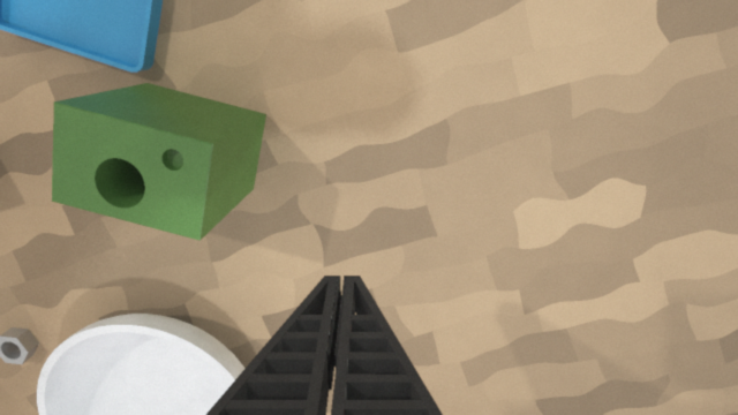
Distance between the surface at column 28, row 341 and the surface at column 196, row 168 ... 21.0 cm
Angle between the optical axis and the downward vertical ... 20 deg
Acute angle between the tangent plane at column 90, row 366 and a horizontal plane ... 40 deg
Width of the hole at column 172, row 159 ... 0.9 cm
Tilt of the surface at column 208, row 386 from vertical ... 90 deg
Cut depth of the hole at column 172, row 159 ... 0.4 cm
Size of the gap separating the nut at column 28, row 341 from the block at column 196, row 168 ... 14.3 cm
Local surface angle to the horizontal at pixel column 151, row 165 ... 0 deg
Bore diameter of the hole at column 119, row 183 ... 2.1 cm
